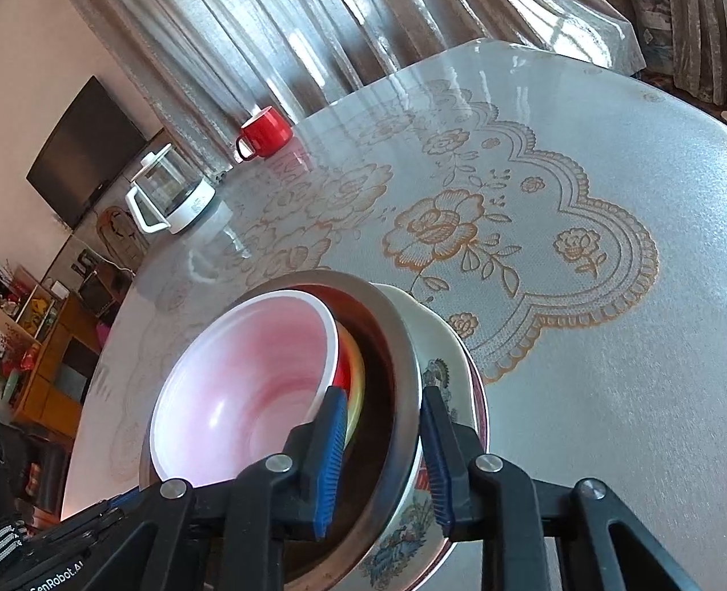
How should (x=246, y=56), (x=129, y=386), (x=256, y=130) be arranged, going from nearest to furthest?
1. (x=129, y=386)
2. (x=256, y=130)
3. (x=246, y=56)

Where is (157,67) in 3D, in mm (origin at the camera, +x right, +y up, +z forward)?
(-1102, 1203, 1330)

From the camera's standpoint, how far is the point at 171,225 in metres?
0.65

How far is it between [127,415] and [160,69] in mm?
1841

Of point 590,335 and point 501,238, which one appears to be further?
point 501,238

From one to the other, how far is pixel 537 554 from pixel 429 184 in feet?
1.03

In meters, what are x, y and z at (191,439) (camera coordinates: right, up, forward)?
(-0.093, -0.076, 0.161)

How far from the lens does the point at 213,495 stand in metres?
0.07

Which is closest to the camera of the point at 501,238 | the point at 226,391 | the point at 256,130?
the point at 226,391

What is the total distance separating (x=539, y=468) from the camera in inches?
5.20

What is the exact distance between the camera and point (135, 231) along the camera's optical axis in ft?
6.47

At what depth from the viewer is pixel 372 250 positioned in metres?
0.30

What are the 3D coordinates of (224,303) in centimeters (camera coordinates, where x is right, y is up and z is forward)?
(-15.7, -0.9, 37.5)

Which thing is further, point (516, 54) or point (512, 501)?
point (516, 54)

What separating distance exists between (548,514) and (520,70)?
55.3cm

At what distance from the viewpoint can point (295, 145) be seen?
2.075 feet

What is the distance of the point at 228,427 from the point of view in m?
0.17

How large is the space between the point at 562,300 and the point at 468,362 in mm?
81

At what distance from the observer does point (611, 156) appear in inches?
8.83

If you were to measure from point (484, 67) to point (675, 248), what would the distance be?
1.568 feet

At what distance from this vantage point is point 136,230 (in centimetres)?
196.8

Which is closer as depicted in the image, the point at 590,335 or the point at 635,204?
the point at 590,335

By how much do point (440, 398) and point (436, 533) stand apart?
0.175 feet
